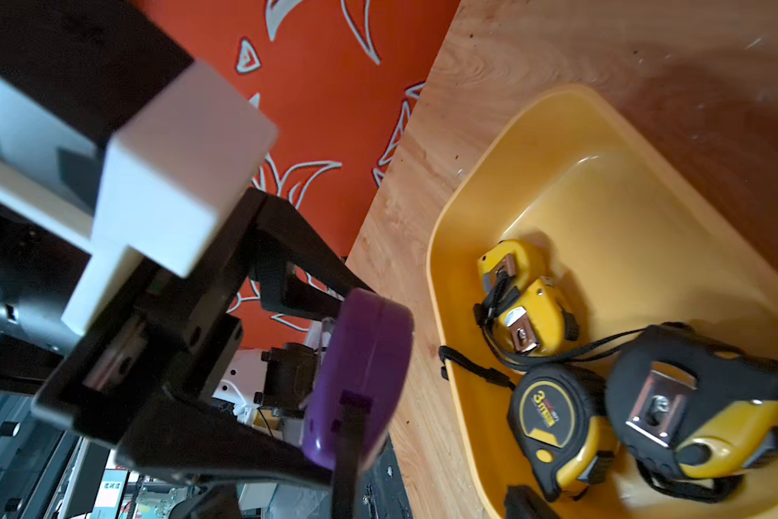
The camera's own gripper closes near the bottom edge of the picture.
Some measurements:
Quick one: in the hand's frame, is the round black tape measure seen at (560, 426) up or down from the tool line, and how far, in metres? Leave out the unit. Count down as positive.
0.061
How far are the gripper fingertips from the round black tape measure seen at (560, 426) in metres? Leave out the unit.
0.152
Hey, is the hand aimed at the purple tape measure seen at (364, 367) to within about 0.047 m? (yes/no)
yes
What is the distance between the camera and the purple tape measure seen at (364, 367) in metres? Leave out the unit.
0.115
